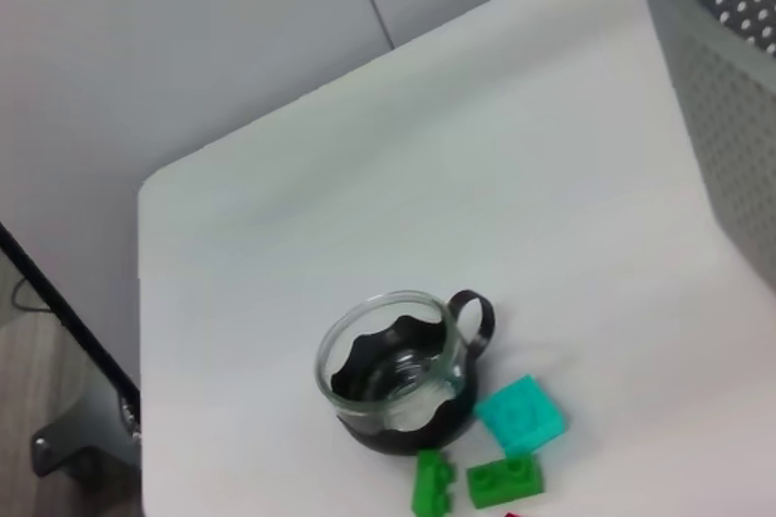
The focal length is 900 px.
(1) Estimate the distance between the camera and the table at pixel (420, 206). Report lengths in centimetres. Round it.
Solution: 60
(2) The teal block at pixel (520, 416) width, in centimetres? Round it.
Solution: 3
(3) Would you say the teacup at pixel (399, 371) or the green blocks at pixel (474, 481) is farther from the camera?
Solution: teacup
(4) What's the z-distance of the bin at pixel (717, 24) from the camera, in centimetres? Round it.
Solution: 34
